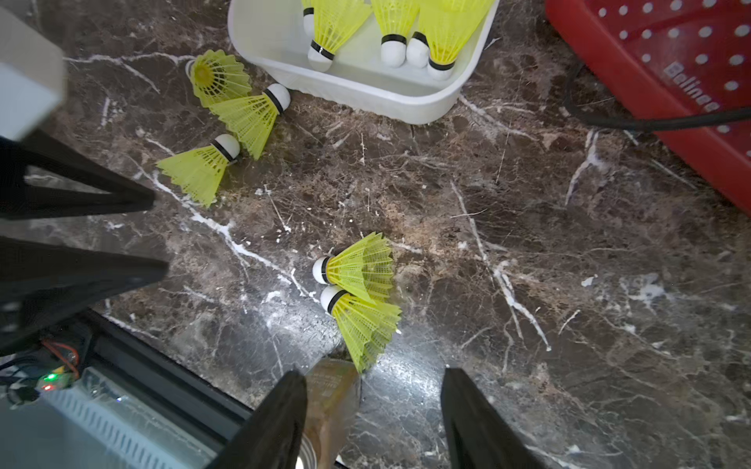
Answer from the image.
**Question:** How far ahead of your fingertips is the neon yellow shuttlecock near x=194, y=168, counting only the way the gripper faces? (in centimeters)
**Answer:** 21.7 centimeters

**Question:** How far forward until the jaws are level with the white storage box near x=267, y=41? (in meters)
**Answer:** 0.295 meters

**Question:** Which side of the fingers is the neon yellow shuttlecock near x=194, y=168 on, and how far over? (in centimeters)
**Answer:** left 19.6 centimeters

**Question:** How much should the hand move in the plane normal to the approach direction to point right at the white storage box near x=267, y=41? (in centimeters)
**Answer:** left 12.5 centimeters, up 13.7 centimeters

